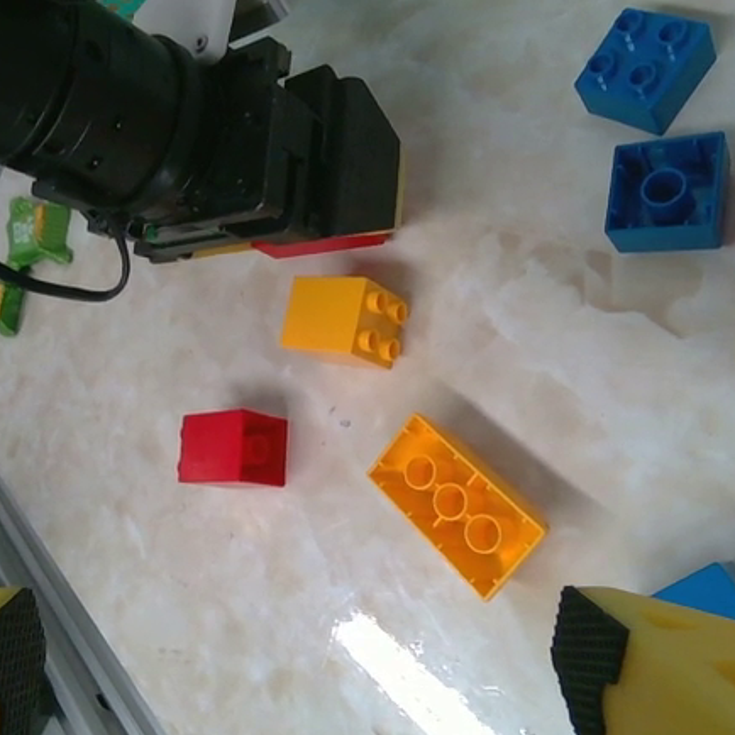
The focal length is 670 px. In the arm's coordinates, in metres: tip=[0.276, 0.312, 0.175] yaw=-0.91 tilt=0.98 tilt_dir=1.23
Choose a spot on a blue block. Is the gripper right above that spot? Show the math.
Blue block: pixel (652, 58)
Going straight down, the gripper lands at: (611, 602)
Error right in the picture ≈ 0.045 m
Error up in the picture ≈ 0.177 m
Picture right, in the arm's axes = (cos(yaw), sin(yaw)) = (cos(-0.91), sin(-0.91)) = (0.614, -0.790)
Picture up, in the arm's axes = (-sin(yaw), cos(yaw)) = (0.790, 0.614)
Move = error right × picture right + error up × picture up = 0.045 × (0.614, -0.790) + 0.177 × (0.790, 0.614) = (0.167, 0.073) m
Target = tip + move = (0.276, 0.312) + (0.167, 0.073) = (0.443, 0.385) m
Distance to move = √(0.167² + 0.073²) = 0.182 m
Lined up (within 0.02 m)? 0.182 ≥ 0.02, so no
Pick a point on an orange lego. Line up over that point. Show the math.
Orange lego: pixel (471, 515)
Going straight down, the gripper lands at: (611, 602)
Error right in the picture ≈ -0.037 m
Error up in the picture ≈ 0.029 m
Picture right, in the arm's axes = (cos(yaw), sin(yaw)) = (cos(-0.91), sin(-0.91)) = (0.614, -0.790)
Picture up, in the arm's axes = (-sin(yaw), cos(yaw)) = (0.790, 0.614)
Move = error right × picture right + error up × picture up = -0.037 × (0.614, -0.790) + 0.029 × (0.790, 0.614) = (0.000, 0.047) m
Target = tip + move = (0.276, 0.312) + (0.000, 0.047) = (0.276, 0.359) m
Distance to move = √(0.000² + 0.047²) = 0.047 m
Already lined up (within 0.02 m)? 0.047 ≥ 0.02, so no
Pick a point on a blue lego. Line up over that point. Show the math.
Blue lego: pixel (720, 591)
Going straight down, the gripper lands at: (611, 602)
Error right in the picture ≈ 0.035 m
Error up in the picture ≈ 0.003 m
Picture right, in the arm's axes = (cos(yaw), sin(yaw)) = (cos(-0.91), sin(-0.91)) = (0.614, -0.790)
Picture up, in the arm's axes = (-sin(yaw), cos(yaw)) = (0.790, 0.614)
Move = error right × picture right + error up × picture up = 0.035 × (0.614, -0.790) + 0.003 × (0.790, 0.614) = (0.024, -0.026) m
Target = tip + move = (0.276, 0.312) + (0.024, -0.026) = (0.300, 0.286) m
Distance to move = √(0.024² + (-0.026)²) = 0.035 m
Already lined up (within 0.02 m)? 0.035 ≥ 0.02, so no
